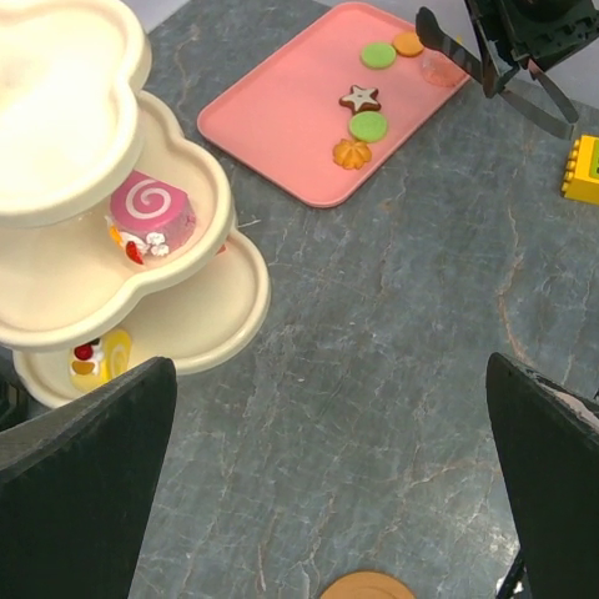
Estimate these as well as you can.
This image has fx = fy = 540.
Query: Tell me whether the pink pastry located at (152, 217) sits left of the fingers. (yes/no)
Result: Yes
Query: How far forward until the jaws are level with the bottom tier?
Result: 233 mm
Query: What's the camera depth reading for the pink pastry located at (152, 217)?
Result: 388 mm
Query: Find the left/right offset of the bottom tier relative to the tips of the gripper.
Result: Left 133 mm
